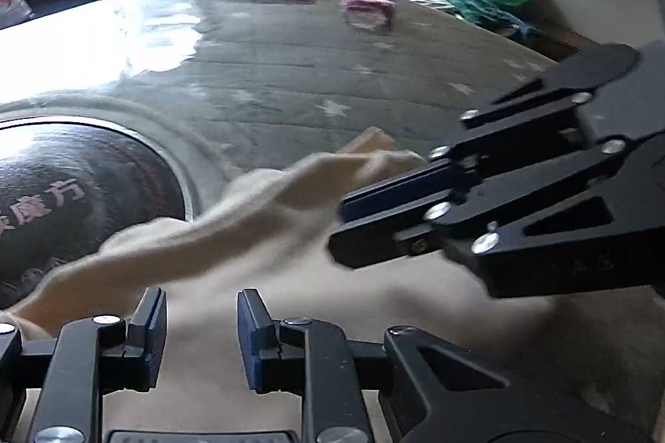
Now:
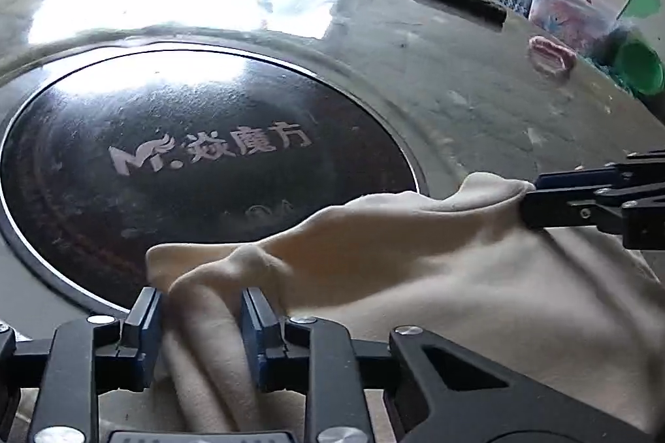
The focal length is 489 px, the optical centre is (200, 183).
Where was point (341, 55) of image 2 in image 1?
[124, 92]
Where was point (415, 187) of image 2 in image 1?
[185, 207]
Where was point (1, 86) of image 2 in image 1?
out of view
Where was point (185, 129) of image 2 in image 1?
out of view
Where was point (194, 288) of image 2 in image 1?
out of view
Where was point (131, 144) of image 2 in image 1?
out of view
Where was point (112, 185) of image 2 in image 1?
out of view
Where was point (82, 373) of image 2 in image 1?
on the gripper
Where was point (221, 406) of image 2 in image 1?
out of view
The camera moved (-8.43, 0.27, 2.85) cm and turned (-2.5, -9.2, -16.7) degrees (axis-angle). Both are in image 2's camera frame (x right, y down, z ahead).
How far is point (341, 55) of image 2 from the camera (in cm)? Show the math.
Same point in image 1: (124, 92)
Lens distortion: too large to triangulate
Estimated depth ≈ 36.5 cm
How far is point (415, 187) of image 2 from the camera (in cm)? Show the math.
Same point in image 1: (185, 207)
Lens distortion: too large to triangulate
Estimated depth ≈ 25.0 cm
